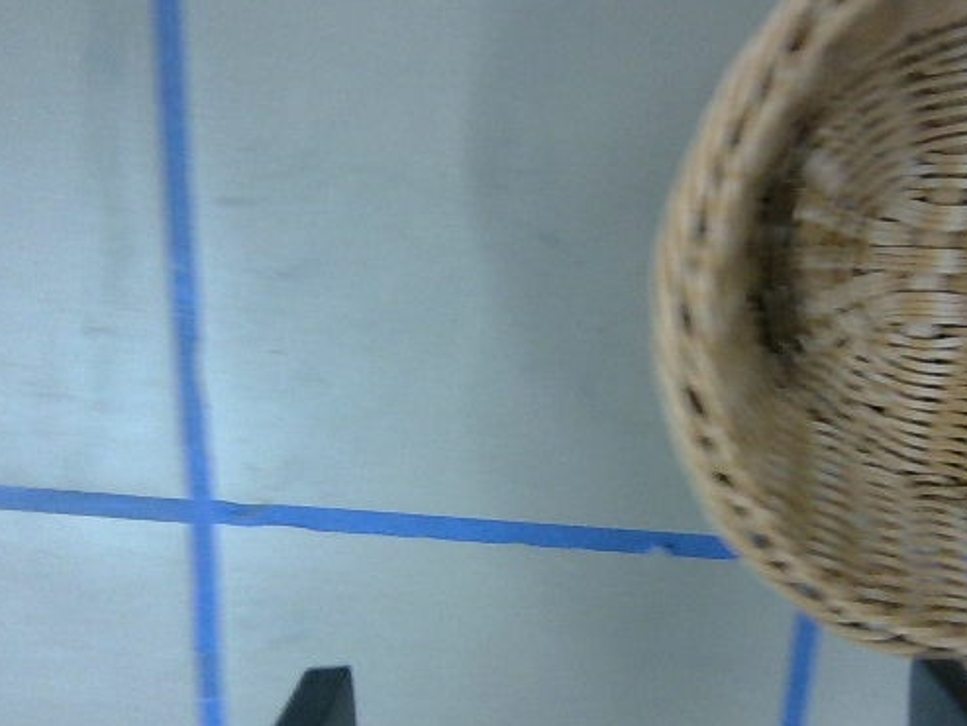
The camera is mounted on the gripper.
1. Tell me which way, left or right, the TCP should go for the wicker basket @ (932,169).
right
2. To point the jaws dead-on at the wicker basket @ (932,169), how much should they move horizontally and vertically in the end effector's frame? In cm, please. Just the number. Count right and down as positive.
11.3, -10.3
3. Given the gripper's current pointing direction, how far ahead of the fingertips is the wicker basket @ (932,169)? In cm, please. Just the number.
16.0
